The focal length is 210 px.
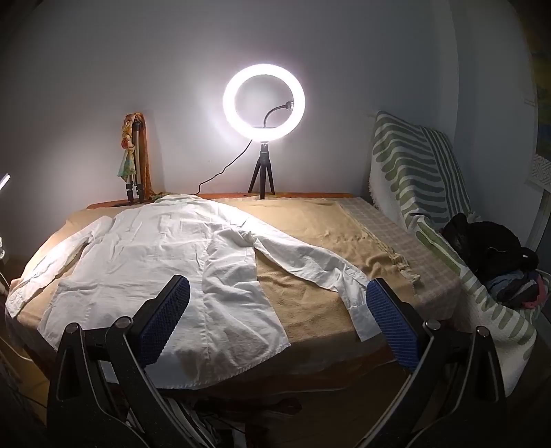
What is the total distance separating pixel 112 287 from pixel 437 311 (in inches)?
27.08

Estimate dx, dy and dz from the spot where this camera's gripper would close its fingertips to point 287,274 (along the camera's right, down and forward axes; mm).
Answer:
(21, 69, 276)

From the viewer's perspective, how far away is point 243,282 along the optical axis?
36.3cm

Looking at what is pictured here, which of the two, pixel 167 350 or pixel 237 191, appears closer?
pixel 167 350

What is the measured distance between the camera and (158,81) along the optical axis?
53.7 cm

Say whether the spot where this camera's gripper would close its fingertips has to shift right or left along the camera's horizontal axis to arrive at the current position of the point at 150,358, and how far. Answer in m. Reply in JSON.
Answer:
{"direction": "left", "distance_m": 0.052}

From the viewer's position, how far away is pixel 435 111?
2.612 feet

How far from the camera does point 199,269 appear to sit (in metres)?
0.39

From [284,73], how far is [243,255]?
1.688ft

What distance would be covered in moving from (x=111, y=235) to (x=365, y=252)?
0.65m

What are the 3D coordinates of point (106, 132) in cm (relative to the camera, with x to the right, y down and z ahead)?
(-63.0, -32.5, 55.6)

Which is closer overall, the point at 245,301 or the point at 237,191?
the point at 245,301

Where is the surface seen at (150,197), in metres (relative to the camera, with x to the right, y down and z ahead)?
(-0.460, -0.080, 0.684)

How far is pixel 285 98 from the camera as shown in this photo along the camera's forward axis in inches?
24.99

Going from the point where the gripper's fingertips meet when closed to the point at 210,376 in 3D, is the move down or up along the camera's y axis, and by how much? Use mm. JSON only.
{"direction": "down", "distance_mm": 177}

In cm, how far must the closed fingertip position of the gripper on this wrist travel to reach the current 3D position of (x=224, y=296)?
24.0

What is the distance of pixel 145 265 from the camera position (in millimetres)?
369

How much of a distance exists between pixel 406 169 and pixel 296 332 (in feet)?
2.30

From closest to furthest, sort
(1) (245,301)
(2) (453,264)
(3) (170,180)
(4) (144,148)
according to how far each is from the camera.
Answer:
1. (1) (245,301)
2. (2) (453,264)
3. (4) (144,148)
4. (3) (170,180)

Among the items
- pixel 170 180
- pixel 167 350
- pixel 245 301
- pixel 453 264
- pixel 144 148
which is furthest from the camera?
pixel 170 180

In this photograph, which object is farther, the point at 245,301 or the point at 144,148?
the point at 144,148

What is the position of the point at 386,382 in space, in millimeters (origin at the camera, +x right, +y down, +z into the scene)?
(349, 517, 458)

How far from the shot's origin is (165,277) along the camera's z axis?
13.92 inches

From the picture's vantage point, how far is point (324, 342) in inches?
11.21

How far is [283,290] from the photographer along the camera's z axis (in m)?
0.37

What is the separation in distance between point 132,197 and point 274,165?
0.56 metres

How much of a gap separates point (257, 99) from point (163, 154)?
38.5cm
